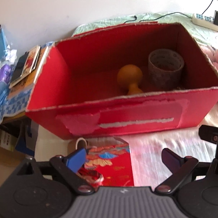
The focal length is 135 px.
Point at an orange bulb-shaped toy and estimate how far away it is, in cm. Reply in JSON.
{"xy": [130, 78], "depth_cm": 26.7}
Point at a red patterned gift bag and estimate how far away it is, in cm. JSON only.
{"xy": [110, 163], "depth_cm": 20.3}
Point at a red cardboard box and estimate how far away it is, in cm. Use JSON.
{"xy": [121, 121], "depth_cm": 20.2}
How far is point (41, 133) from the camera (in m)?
0.300
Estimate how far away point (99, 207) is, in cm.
4.7
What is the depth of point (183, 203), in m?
0.047
